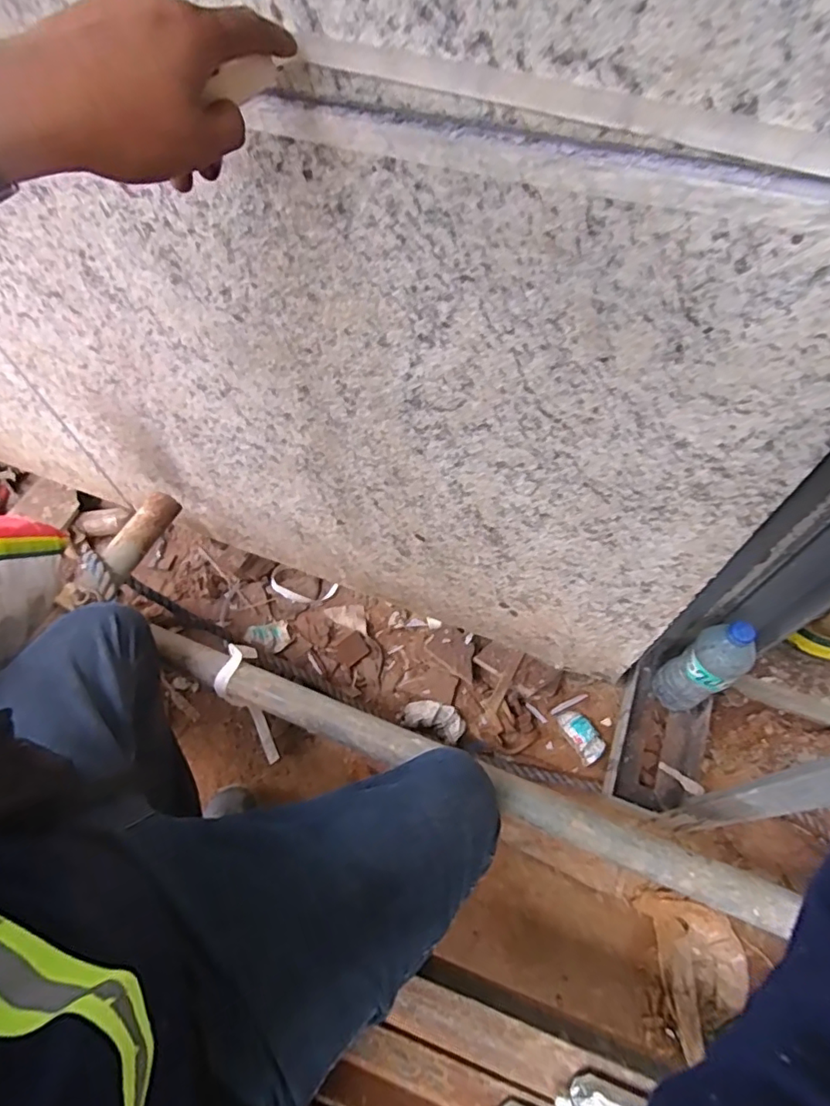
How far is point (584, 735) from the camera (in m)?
0.978
